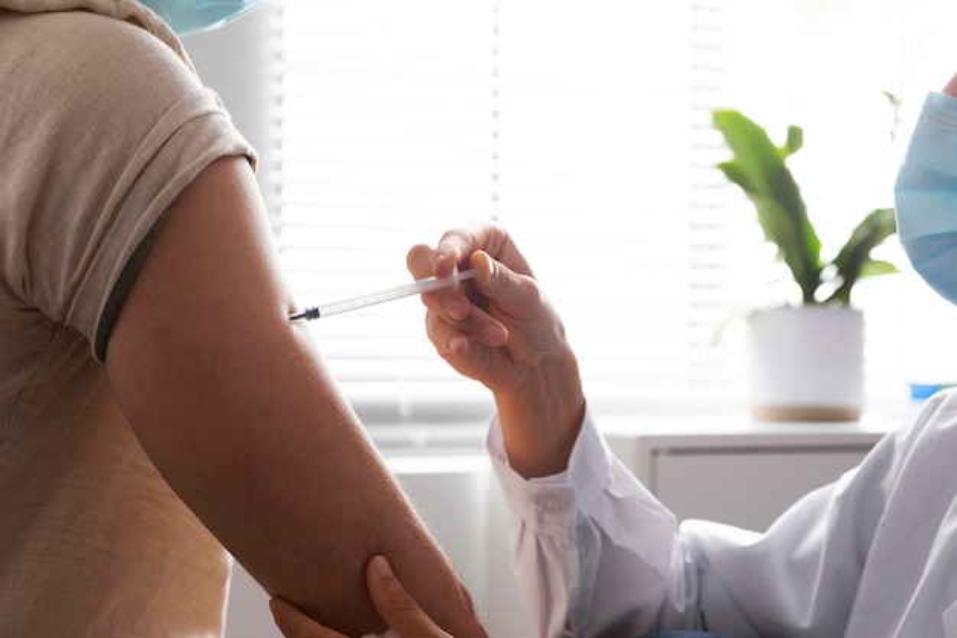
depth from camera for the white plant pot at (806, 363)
6.7 feet

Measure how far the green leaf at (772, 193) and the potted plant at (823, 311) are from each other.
0.5 feet

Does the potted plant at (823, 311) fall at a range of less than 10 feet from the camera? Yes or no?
yes

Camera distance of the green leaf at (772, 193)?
6.7 feet

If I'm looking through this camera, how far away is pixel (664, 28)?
7.5 feet

